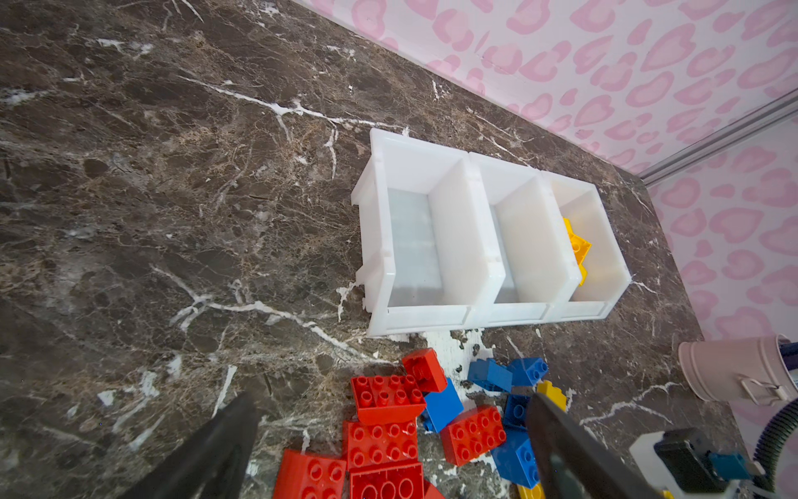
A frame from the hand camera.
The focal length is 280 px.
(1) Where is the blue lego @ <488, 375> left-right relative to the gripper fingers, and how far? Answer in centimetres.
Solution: Probably 10.2 centimetres to the right.
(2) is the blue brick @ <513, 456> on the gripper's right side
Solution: Yes
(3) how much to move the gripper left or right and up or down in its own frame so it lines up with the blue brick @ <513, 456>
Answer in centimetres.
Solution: It's 11.9 centimetres to the right and 19.9 centimetres down.
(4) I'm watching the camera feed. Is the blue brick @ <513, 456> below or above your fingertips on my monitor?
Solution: In the picture, the blue brick @ <513, 456> is below the fingertips.
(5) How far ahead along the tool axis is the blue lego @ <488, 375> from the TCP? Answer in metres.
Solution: Something like 0.139 metres.
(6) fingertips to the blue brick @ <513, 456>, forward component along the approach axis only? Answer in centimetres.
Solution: 9.2 centimetres or so.
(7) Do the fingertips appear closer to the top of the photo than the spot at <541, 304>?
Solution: No.
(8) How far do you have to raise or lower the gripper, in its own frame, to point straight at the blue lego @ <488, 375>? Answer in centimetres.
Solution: The up/down offset of the blue lego @ <488, 375> from the tool axis, in gripper coordinates, is 15.1 centimetres down.
